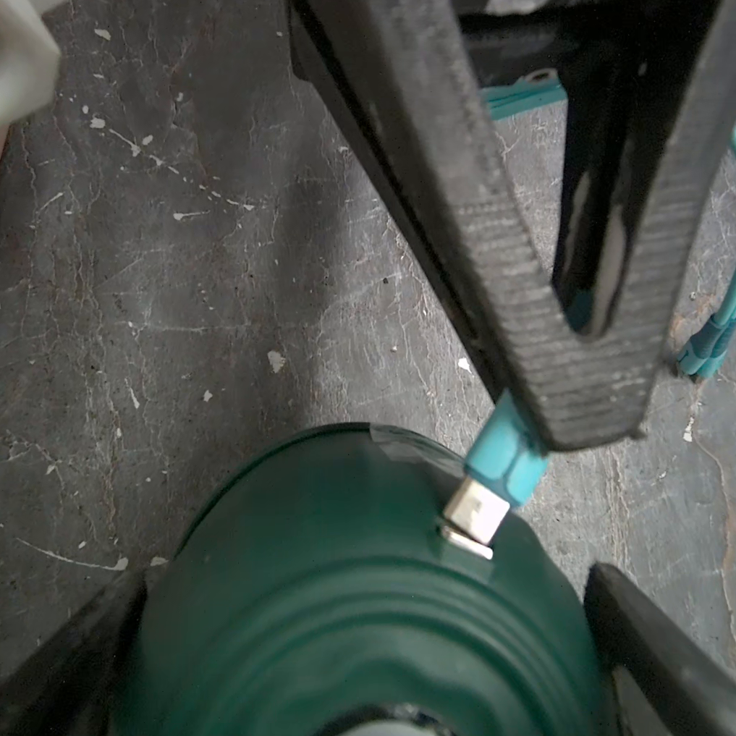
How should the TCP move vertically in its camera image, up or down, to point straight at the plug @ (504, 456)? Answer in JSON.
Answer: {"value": "up"}
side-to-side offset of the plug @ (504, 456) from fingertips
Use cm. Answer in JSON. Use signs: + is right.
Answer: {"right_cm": 1.9}
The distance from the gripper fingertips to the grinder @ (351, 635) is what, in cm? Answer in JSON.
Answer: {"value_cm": 3.3}
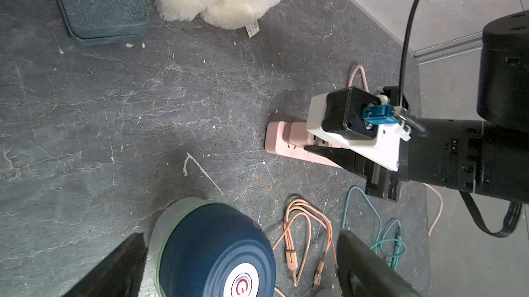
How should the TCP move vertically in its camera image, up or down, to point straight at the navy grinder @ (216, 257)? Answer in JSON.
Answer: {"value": "down"}
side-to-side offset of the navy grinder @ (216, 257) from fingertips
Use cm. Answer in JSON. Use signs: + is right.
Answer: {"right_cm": -1.6}
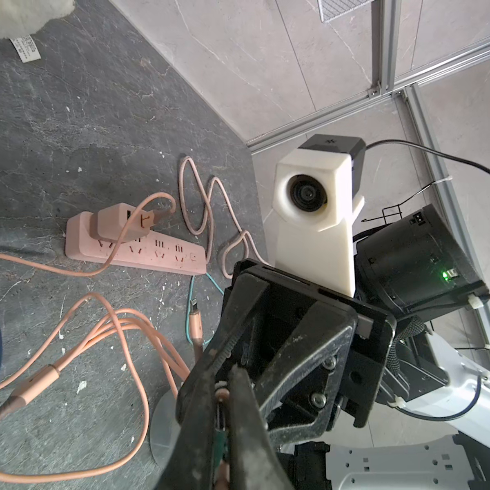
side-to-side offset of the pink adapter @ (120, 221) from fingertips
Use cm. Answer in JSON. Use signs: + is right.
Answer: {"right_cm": -9.6}
